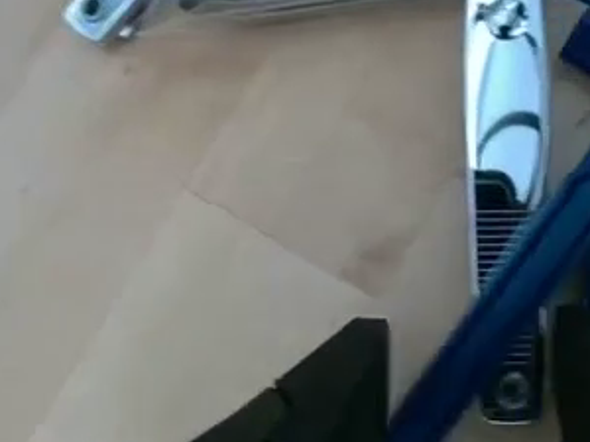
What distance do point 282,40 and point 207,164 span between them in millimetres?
25

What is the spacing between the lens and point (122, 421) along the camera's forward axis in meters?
0.118

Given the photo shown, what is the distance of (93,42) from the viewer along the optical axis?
124 millimetres

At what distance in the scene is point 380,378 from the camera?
86mm

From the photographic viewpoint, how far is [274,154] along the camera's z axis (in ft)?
0.371

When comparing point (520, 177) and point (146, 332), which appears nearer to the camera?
point (520, 177)

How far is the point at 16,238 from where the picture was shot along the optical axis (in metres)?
0.126

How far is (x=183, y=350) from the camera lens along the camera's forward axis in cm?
11.6

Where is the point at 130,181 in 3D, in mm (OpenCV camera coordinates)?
(-28, -7, 120)

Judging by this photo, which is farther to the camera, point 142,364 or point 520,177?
point 142,364

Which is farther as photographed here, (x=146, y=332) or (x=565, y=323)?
(x=146, y=332)

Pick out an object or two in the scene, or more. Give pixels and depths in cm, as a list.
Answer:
- silver clipper [508, 114]: 9.6 cm

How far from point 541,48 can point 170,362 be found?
0.082m

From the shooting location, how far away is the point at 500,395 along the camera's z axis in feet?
0.316

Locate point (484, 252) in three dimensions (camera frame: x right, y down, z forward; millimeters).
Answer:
(30, 5, 97)

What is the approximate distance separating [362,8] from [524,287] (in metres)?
0.055

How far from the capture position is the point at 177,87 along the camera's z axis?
11.9 cm
